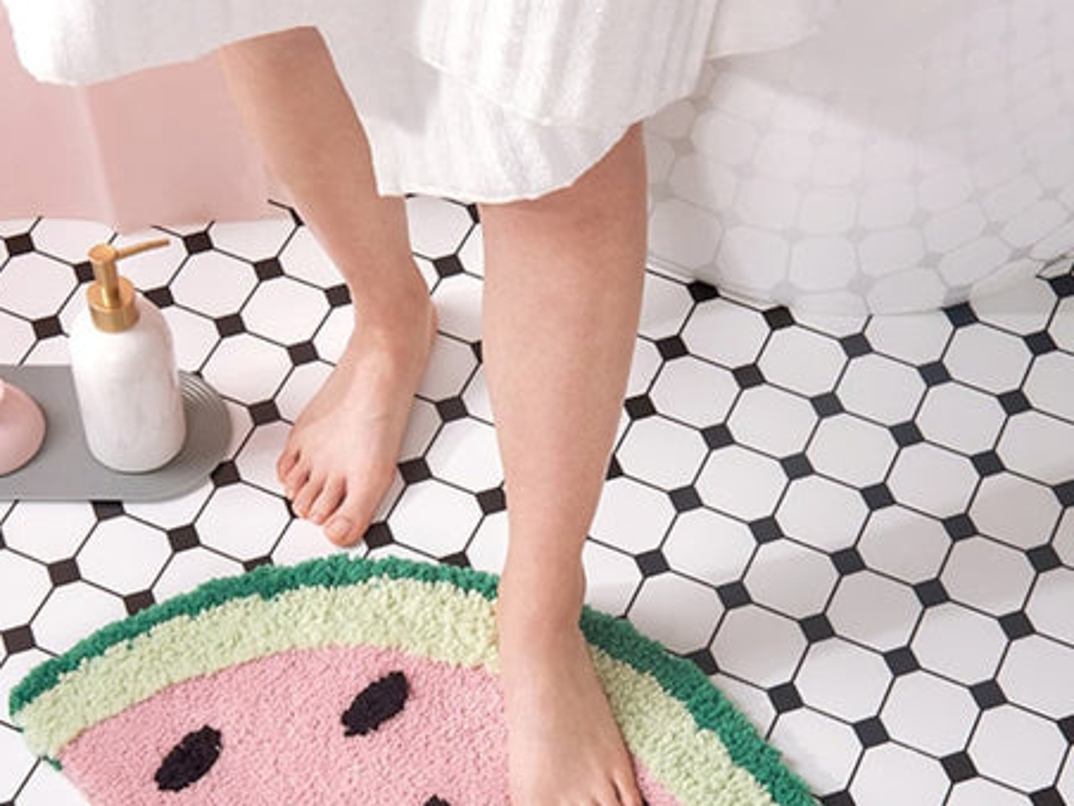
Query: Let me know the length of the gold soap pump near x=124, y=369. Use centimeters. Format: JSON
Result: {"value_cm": 17.1}
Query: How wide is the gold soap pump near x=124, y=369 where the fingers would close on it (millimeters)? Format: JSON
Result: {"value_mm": 77}
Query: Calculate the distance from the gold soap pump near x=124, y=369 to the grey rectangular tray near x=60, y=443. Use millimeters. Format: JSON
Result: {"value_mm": 148}
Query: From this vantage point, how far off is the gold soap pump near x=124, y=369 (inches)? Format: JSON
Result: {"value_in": 98.6}
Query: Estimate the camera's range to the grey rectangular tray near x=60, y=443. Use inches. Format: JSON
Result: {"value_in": 103.5}
